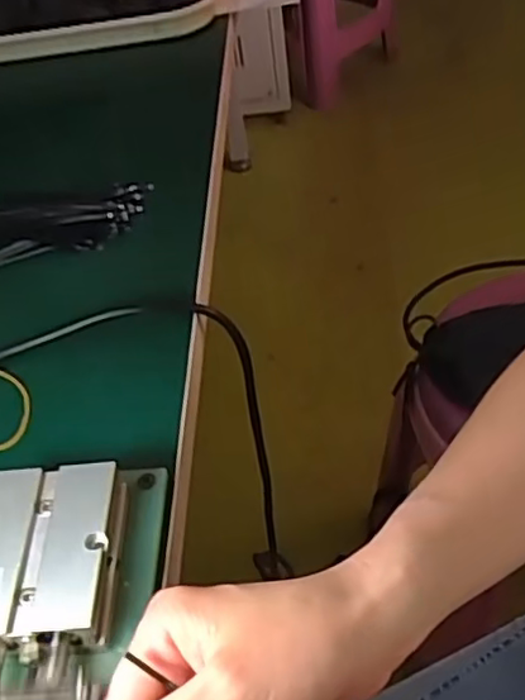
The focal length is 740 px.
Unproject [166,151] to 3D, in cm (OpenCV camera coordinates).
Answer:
(-8.3, -16.5, 70.8)

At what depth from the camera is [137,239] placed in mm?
462

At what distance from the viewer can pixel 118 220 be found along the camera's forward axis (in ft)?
1.536

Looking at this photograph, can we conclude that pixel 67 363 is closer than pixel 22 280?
Yes

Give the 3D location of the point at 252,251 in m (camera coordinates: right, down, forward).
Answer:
(-0.024, -0.235, 2.033)

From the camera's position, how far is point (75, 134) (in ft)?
2.301

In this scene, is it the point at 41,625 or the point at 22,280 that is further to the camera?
the point at 22,280

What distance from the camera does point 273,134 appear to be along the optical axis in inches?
80.48

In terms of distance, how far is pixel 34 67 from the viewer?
0.660 meters

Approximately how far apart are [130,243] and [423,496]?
0.253 meters

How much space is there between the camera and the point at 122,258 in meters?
0.447

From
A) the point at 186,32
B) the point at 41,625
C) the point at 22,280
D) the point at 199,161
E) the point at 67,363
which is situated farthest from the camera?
the point at 199,161

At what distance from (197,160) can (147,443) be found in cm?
37.1

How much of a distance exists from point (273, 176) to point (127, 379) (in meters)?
1.744

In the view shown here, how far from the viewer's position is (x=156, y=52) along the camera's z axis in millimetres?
653

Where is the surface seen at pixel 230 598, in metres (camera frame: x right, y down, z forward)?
(-0.011, 0.084, 0.242)

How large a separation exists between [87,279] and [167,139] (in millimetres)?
292

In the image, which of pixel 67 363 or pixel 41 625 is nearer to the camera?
pixel 41 625

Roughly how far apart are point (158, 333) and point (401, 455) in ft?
1.963

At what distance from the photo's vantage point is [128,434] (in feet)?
1.334

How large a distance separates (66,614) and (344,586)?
99 millimetres

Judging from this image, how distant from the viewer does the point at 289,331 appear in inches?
60.54

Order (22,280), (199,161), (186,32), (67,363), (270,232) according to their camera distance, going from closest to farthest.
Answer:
(67,363) < (22,280) < (186,32) < (199,161) < (270,232)
